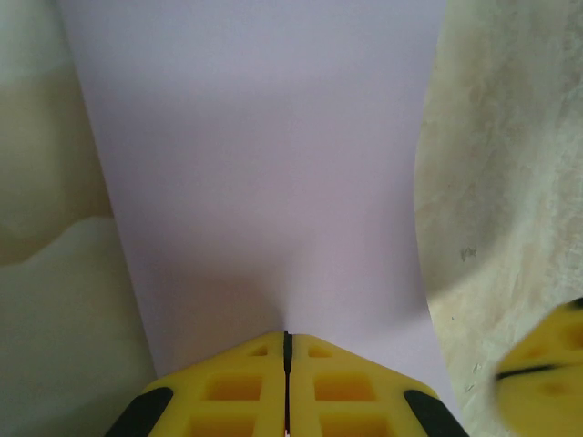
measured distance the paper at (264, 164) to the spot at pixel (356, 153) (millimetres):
33
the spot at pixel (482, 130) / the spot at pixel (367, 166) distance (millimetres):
79
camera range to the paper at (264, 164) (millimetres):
84
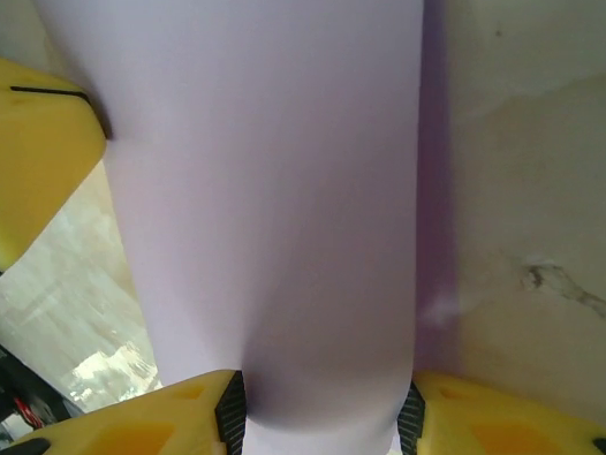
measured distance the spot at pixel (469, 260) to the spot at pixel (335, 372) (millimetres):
44
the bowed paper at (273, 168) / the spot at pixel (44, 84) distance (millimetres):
67
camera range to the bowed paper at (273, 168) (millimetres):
86
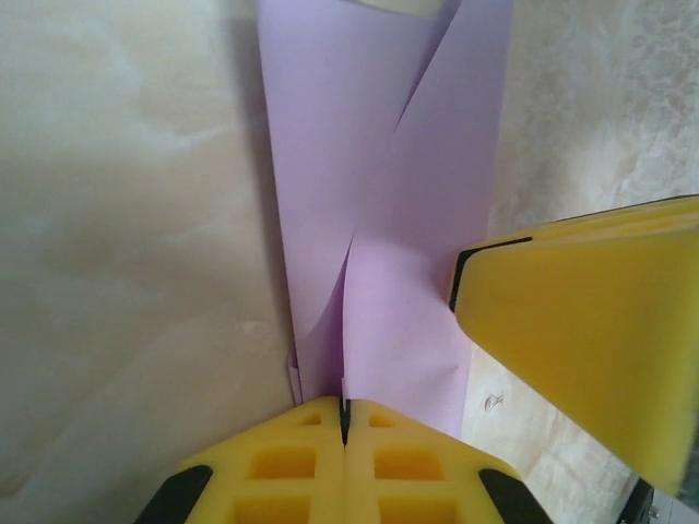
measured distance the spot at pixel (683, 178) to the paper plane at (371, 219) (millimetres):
353
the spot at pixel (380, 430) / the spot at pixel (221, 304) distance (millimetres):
36
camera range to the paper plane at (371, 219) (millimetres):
93
